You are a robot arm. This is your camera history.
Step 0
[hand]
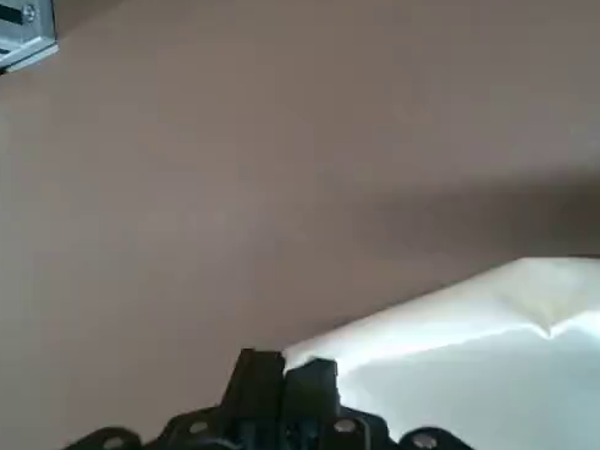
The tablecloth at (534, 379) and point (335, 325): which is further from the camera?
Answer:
point (335, 325)
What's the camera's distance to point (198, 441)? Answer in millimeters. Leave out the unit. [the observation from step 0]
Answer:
99
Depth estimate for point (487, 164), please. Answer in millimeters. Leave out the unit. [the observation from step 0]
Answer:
182
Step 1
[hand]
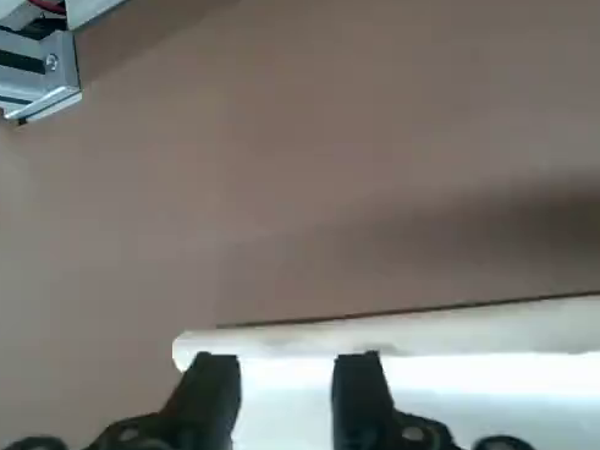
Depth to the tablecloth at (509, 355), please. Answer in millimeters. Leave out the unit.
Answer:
170
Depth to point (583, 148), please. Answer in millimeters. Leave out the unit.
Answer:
162
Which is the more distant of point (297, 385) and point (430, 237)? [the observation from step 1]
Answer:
point (297, 385)
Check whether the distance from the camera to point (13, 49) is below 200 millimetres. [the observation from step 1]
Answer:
no
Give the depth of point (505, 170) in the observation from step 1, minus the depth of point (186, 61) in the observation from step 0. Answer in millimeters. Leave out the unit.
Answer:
-90
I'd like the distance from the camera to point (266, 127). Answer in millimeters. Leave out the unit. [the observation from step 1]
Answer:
237
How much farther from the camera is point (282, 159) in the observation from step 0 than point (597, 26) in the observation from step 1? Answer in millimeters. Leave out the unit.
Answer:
76
